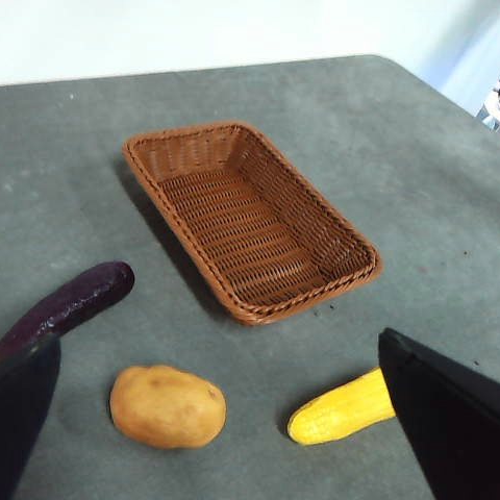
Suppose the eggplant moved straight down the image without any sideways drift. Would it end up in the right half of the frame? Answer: No.
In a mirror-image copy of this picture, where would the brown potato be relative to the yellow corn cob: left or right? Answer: Right.
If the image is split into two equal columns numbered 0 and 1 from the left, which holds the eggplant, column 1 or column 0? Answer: Column 0.
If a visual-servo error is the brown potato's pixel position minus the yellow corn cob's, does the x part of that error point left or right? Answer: Left.
